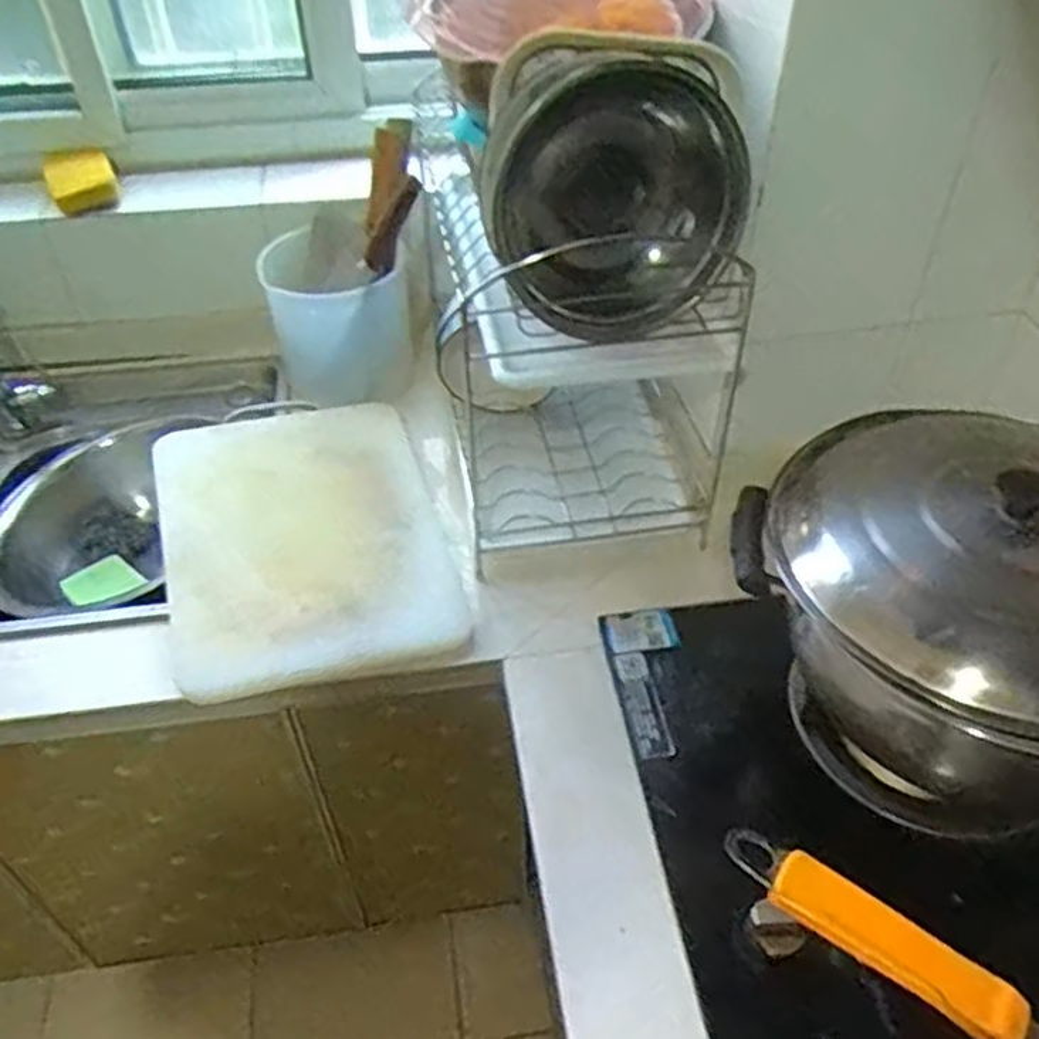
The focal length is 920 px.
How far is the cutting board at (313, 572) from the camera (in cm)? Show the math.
Edge pixels: (168, 658), (469, 598)
True size ≈ 31.2 cm
Size in the image = √((469 − 168)² + (658 − 598)²) = 307 px
Depth = focal length × true size ÷ size in the image = 920 × 31.2 ÷ 307 = 93.5 cm
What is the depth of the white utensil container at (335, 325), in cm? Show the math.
Edge pixels: (310, 226), (311, 404)
True size ≈ 20.9 cm
Size in the image = √((311 − 310)² + (404 − 226)²) = 178 px
Depth = focal length × true size ÷ size in the image = 920 × 20.9 ÷ 178 = 108.0 cm
